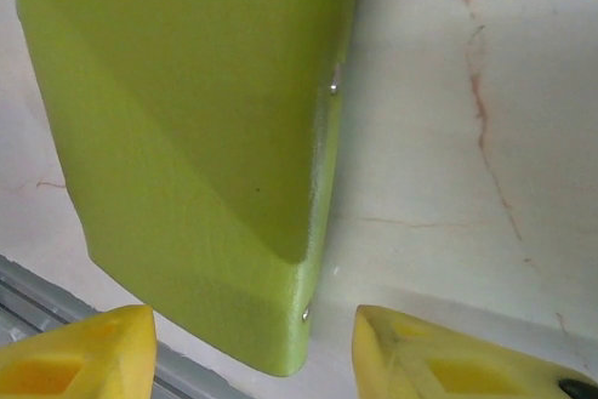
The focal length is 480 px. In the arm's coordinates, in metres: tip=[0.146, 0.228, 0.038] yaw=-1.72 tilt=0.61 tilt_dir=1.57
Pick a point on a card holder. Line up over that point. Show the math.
Card holder: pixel (191, 134)
Where the gripper would land: (288, 288)
Offset right in the picture ≈ -0.023 m
Offset up in the picture ≈ 0.032 m
Picture right, in the arm's axes = (cos(yaw), sin(yaw)) = (cos(-1.72), sin(-1.72)) = (-0.149, -0.989)
Picture up, in the arm's axes = (-sin(yaw), cos(yaw)) = (0.989, -0.149)
Move = offset right * picture right + offset up * picture up = -0.023 * (-0.149, -0.989) + 0.032 * (0.989, -0.149) = (0.035, 0.018) m
Goal = tip + move = (0.146, 0.228) + (0.035, 0.018) = (0.181, 0.246) m
Length of the move = sqrt(0.035^2 + 0.018^2) = 0.039 m
Already lined up (within 0.02 m)? 0.039 >= 0.02, so no
